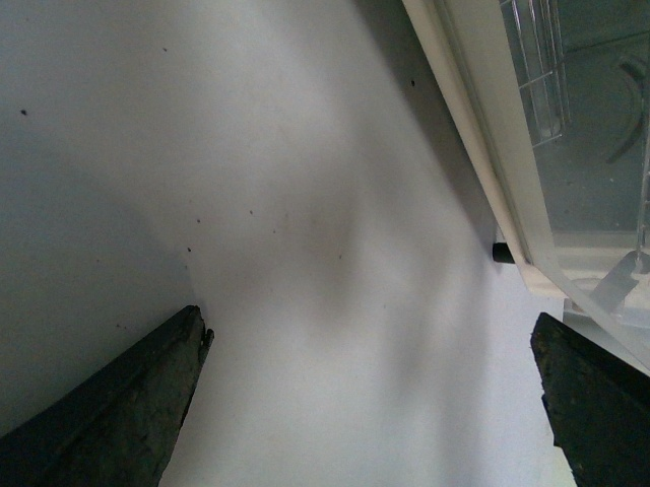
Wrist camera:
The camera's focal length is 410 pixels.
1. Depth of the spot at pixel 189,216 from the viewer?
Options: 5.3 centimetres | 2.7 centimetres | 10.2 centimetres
10.2 centimetres
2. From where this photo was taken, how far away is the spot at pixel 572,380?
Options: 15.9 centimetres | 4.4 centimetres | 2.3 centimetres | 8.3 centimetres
8.3 centimetres
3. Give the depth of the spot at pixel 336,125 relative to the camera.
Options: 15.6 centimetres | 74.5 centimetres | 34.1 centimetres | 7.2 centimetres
15.6 centimetres
